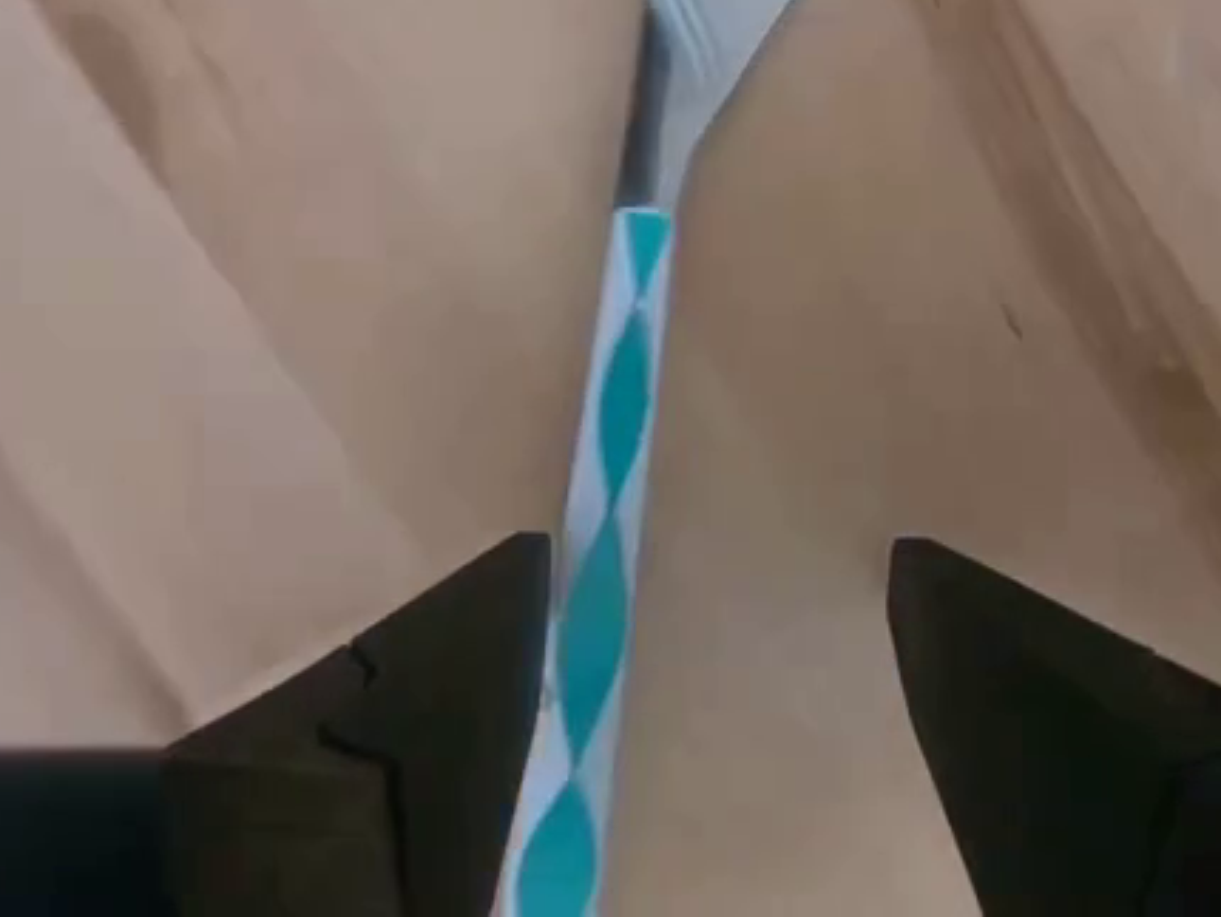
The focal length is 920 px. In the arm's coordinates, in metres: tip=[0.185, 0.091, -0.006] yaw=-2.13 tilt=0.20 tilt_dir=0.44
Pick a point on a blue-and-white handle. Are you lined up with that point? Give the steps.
Blue-and-white handle: at (597, 520)
Spot straight below the gripper: (746, 535)
Error right in the image ~ -0.017 m
Error up in the image ~ 0.003 m
Image right, in the arm's axes = (cos(yaw), sin(yaw)) = (cos(-2.13), sin(-2.13)) = (-0.531, -0.848)
Image up, in the arm's axes = (-sin(yaw), cos(yaw)) = (0.848, -0.531)
Move = error right * image right + error up * image up = -0.017 * (-0.531, -0.848) + 0.003 * (0.848, -0.531) = (0.012, 0.013) m
Target = tip + move = (0.185, 0.091) + (0.012, 0.013) = (0.197, 0.104) m
Distance to move = sqrt(0.012**2 + 0.013**2) = 0.018 m
Lined up (within 0.02 m)? 0.018 < 0.02, so yes
